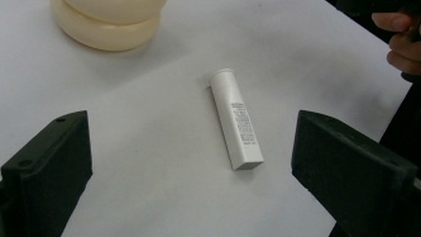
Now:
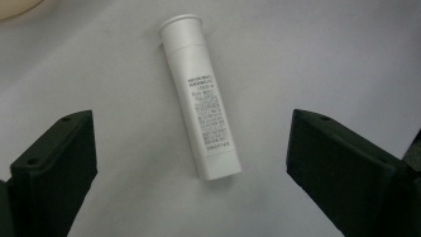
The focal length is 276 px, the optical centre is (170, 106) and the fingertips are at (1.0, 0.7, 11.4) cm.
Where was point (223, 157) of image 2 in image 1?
[252, 150]
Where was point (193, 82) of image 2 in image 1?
[234, 106]
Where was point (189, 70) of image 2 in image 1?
[231, 98]
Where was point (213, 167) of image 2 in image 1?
[246, 154]
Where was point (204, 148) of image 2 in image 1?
[241, 143]
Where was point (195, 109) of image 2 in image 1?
[235, 120]
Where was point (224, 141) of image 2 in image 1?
[252, 141]
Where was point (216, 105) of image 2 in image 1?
[247, 121]
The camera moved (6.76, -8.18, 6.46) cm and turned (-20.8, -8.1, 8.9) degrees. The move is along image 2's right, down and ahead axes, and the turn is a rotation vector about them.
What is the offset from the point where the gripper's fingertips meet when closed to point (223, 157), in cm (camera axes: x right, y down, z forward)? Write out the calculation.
In image 1: (252, 150)
Lens distortion: small
With the camera's turn undone = (252, 150) rotated by (20.8, 8.1, -8.9) degrees = (297, 31)
Parallax in y = 31 - 157 = -126 px
Pixels from centre = 31 - 106 = -75 px
Depth = (focal length * move down - pixels from centre * move ahead) / parallax = (276 * (-8.18) - (-75) * 6.46) / (-126) = (-2257.68 - (-484.5)) / (-126) = -1773.18 / (-126) = 14.1 cm
Right of the camera = (x - centre x) * depth / focal length = (223 - 170) * 14.1 / 276 = 2.7 cm
Down from the camera = (y - centre y) * depth / focal length = (157 - 106) * 14.1 / 276 = 2.6 cm
Offset = (right, down, depth) - fingertips = (2.7, 2.6, 14.1) - (1.0, 0.7, 11.4) = (1.7, 1.9, 2.7) cm
Between the fingers? no
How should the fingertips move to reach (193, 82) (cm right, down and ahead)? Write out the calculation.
In image 1: (234, 106)
Lens distortion: small
With the camera's turn undone = (234, 106) rotated by (20.8, 8.1, -8.9) degrees = (275, -16)
Parallax in y = -16 - 82 = -98 px
Pixels from centre = -16 - 106 = -122 px
Depth = (focal length * move down - pixels from centre * move ahead) / parallax = (276 * (-8.18) - (-122) * 6.46) / (-98) = (-2257.68 - (-788.12)) / (-98) = -1469.56 / (-98) = 15.0 cm
Right of the camera = (x - centre x) * depth / focal length = (193 - 170) * 15.0 / 276 = 1.2 cm
Down from the camera = (y - centre y) * depth / focal length = (82 - 106) * 15.0 / 276 = -1.3 cm
Offset = (right, down, depth) - fingertips = (1.2, -1.3, 15.0) - (1.0, 0.7, 11.4) = (0.2, -2.0, 3.6) cm
Between the fingers? no
